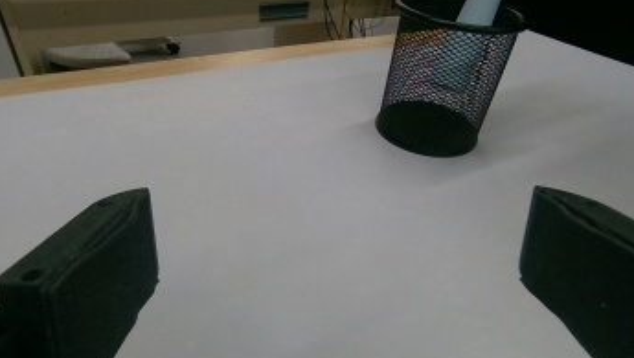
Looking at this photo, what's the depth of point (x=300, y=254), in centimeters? 21.4 cm
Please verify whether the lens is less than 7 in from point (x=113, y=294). Yep
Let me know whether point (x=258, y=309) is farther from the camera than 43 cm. Nope
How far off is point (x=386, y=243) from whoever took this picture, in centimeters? 22.7 cm
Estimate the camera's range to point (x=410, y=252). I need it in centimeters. 22.4 cm
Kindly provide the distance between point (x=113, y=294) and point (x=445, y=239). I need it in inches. 7.9 in
